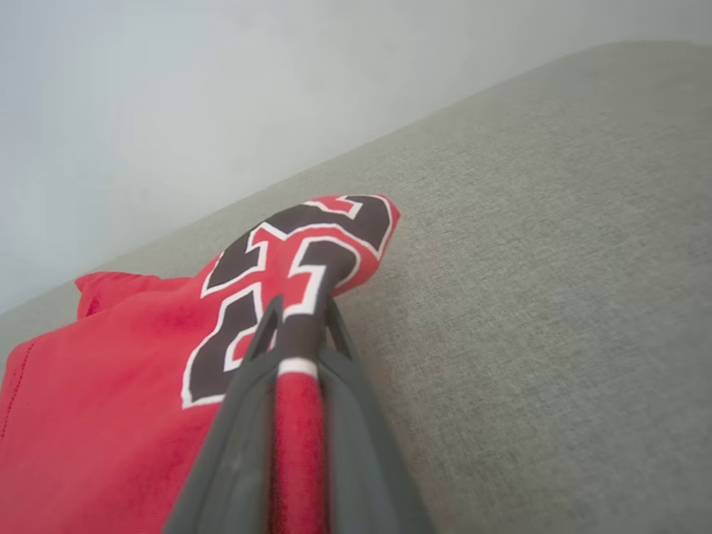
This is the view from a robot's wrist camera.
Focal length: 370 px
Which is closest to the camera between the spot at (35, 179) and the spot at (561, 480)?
The spot at (561, 480).
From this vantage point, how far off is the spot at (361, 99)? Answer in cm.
43.2 centimetres.
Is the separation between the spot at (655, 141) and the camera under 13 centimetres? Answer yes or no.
No.
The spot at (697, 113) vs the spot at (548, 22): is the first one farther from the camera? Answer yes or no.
No.
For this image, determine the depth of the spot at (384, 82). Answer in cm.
42.5 centimetres.
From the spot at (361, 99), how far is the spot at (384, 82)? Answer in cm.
3.1 centimetres.
